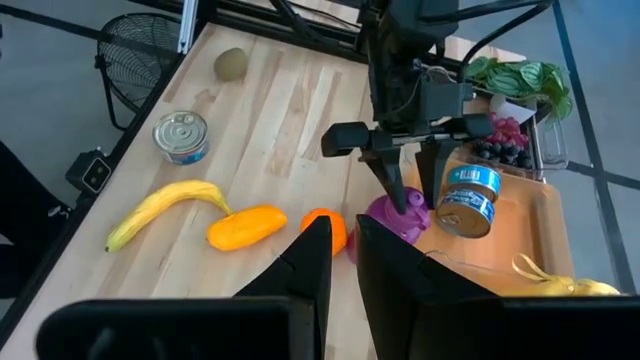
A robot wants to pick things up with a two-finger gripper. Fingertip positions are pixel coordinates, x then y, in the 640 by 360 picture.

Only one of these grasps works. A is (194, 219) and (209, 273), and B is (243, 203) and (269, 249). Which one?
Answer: B

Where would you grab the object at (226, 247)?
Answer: [[238, 209], [254, 253]]

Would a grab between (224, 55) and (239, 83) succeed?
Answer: Yes

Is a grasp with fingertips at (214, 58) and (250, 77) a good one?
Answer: Yes

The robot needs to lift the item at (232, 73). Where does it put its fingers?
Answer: [[210, 75], [252, 61]]

